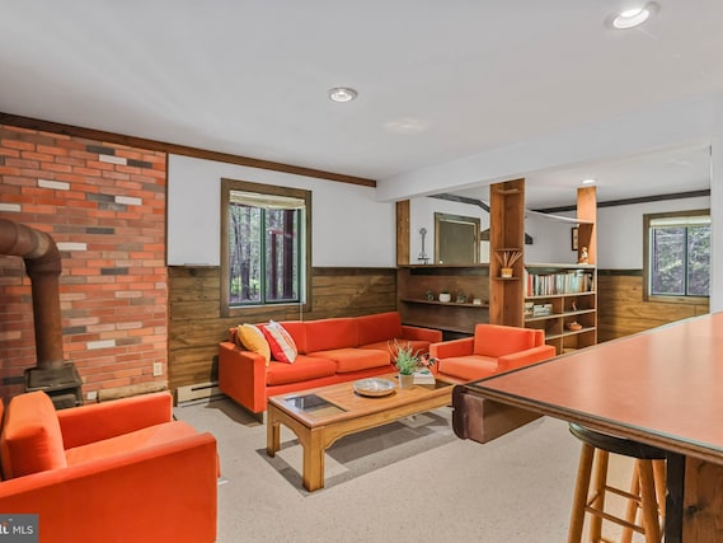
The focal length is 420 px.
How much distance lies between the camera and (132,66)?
2430mm

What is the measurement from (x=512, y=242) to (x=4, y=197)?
459 cm

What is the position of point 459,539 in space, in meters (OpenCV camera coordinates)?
(0.46, 1.27, 1.99)

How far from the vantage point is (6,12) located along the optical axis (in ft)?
6.27

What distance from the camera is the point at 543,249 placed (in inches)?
289

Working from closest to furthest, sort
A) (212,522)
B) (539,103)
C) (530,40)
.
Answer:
(212,522)
(530,40)
(539,103)

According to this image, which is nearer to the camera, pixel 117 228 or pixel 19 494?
pixel 19 494

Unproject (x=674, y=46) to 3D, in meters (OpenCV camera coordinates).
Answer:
(1.64, -1.18, 2.21)

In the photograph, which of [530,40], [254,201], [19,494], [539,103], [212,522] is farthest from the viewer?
[254,201]

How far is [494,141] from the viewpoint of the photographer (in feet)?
12.6

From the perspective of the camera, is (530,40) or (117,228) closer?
(530,40)

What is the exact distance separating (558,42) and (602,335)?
5.66m

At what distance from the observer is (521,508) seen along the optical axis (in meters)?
2.26

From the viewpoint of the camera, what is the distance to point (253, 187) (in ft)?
14.7

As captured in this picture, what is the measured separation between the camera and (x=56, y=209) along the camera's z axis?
3.37 m

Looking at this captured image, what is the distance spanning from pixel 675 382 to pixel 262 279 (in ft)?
14.1

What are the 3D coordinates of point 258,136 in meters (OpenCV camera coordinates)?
(-0.92, -1.20, 3.71)

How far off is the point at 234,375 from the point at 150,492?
2.13 m

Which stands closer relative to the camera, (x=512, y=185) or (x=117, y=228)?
(x=117, y=228)

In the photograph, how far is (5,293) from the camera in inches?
124

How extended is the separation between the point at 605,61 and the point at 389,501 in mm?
2734

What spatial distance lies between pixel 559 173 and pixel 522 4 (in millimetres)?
3417

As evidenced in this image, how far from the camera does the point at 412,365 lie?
10.5 ft
